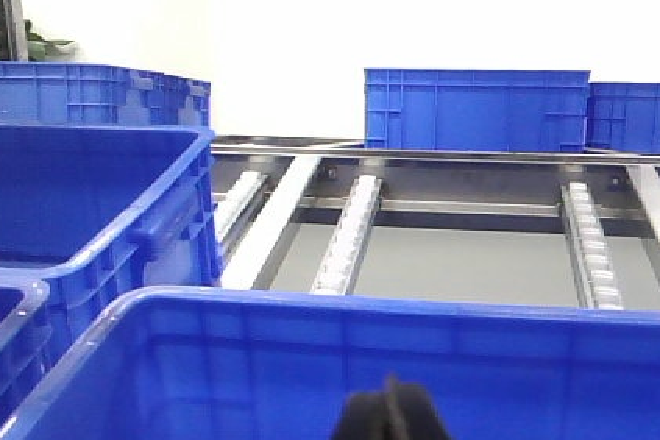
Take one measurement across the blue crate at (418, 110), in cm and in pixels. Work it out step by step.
True size ≈ 41.6 cm
Edges: (365, 109), (585, 111)
Apparent size = sqrt((585 - 365)^2 + (111 - 109)^2) = 220 px
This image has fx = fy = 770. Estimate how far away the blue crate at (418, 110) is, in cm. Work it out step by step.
Distance = focal length * true size / apparent size = 770 * 41.6 / 220 = 145.6 cm
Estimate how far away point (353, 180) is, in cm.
115.5
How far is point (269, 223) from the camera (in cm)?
94.1
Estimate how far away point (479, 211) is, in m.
1.136
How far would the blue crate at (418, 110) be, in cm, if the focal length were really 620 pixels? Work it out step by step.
Distance = focal length * true size / apparent size = 620 * 41.6 / 220 = 117.2 cm
